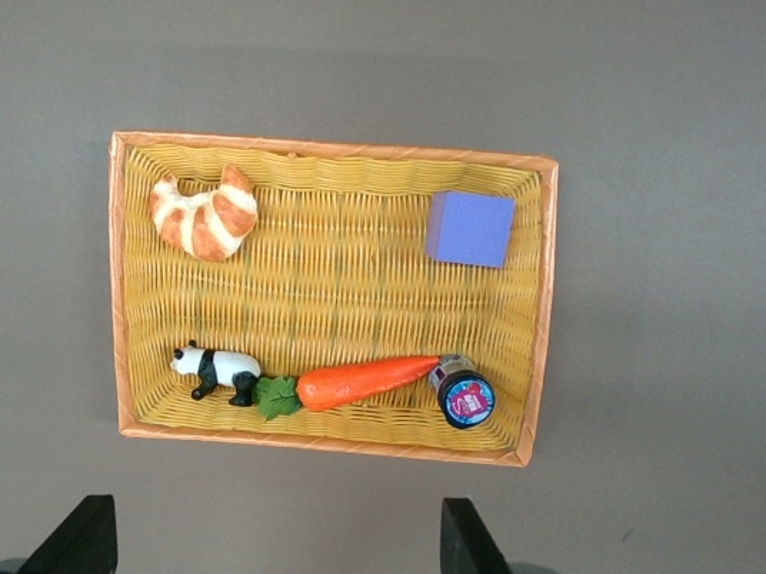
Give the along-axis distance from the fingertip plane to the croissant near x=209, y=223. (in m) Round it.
0.36 m or so.
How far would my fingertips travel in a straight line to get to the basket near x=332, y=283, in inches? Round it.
16 in away.
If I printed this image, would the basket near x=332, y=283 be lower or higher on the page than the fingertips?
In the image, the basket near x=332, y=283 appears higher than the fingertips.
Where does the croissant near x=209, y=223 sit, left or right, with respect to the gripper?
left
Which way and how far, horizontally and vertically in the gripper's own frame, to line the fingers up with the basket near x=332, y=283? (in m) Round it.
Move 0.03 m to the right and 0.07 m up.
